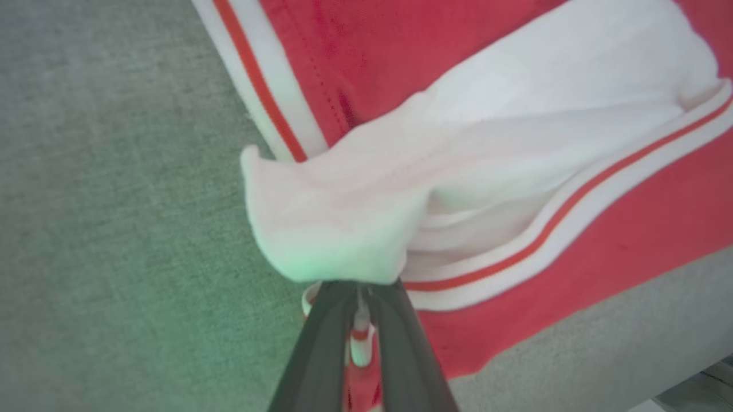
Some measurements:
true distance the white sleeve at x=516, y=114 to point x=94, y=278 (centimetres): 13.5
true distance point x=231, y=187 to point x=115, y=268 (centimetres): 4.2
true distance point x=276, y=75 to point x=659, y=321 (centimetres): 21.4
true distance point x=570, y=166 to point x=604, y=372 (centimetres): 13.5
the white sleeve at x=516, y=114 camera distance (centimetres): 8.5
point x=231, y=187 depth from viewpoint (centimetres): 8.1
